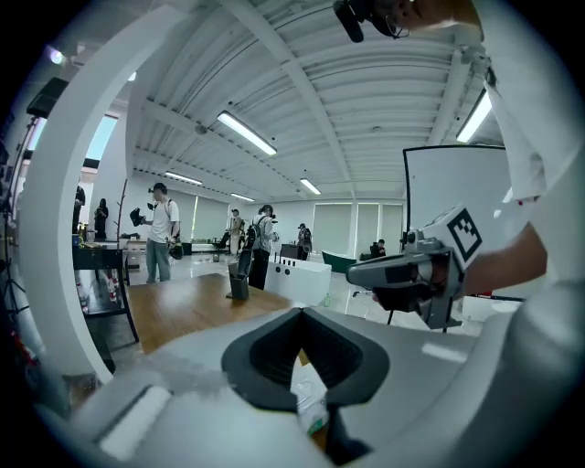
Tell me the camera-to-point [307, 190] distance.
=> Around 4.52 metres
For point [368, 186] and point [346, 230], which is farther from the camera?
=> Point [346, 230]
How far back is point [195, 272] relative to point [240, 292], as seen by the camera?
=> Around 2.25 metres
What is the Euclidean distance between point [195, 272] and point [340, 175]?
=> Around 4.47 metres
